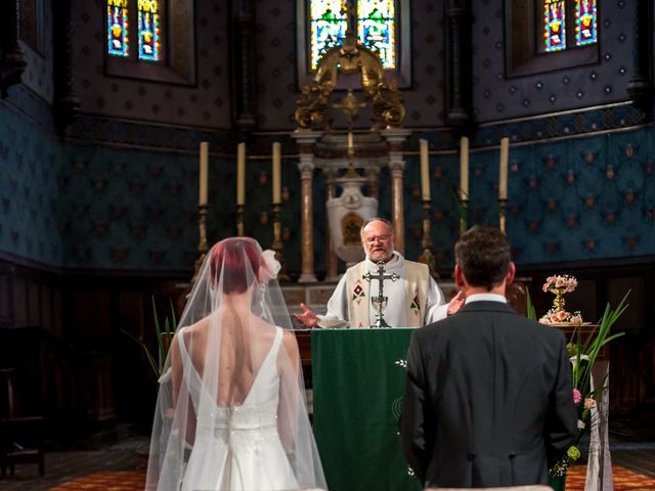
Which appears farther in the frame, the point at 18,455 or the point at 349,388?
the point at 18,455

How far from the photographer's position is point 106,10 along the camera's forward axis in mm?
15023

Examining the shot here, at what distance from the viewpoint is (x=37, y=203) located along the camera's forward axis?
13.5 meters

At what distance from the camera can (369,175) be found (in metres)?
13.0

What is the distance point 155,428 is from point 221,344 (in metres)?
0.83

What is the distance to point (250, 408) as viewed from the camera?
4484mm

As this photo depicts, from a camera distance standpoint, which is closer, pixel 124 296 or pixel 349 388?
pixel 349 388

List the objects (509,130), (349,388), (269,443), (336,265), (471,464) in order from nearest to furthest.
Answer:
(471,464), (269,443), (349,388), (336,265), (509,130)

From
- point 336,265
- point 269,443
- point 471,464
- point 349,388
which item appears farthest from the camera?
point 336,265

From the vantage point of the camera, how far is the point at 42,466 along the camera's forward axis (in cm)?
1002

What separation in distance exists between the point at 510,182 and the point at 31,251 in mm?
5889

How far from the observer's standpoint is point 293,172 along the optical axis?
50.6 ft

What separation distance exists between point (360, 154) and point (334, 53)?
1.15 m

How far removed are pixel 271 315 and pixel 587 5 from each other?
11.4 m

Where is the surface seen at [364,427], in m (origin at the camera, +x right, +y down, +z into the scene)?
(0.20, 0.95, 6.29)

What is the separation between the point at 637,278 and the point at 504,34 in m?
3.68

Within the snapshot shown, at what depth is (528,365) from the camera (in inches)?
149

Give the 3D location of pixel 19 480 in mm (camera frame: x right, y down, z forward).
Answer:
(-2495, 1906, 9781)

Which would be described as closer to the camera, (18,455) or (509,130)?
(18,455)

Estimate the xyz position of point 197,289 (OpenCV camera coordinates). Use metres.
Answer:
(-0.53, 0.18, 4.90)

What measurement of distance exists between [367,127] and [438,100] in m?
1.00

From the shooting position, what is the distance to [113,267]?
1448 centimetres

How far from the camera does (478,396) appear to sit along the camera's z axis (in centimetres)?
377
